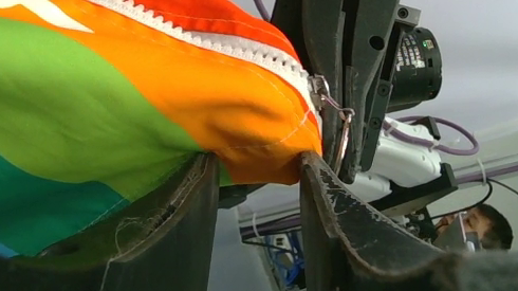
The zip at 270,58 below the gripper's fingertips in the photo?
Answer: No.
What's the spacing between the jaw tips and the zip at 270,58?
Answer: ~0.034 m.
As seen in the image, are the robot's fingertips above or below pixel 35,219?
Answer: Above.
